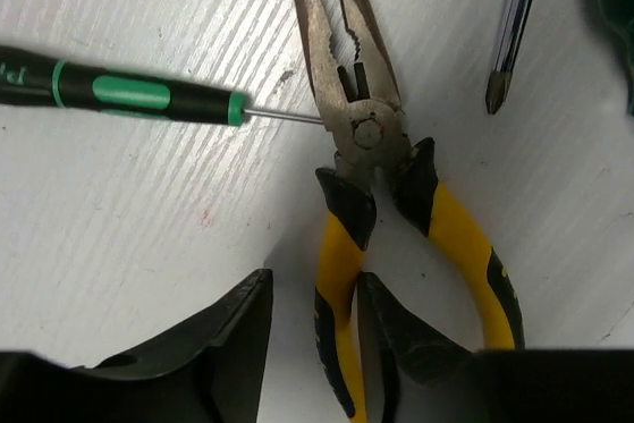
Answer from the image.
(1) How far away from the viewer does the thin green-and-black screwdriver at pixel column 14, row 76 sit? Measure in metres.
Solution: 0.122 m
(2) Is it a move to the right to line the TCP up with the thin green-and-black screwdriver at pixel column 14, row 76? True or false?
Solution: false
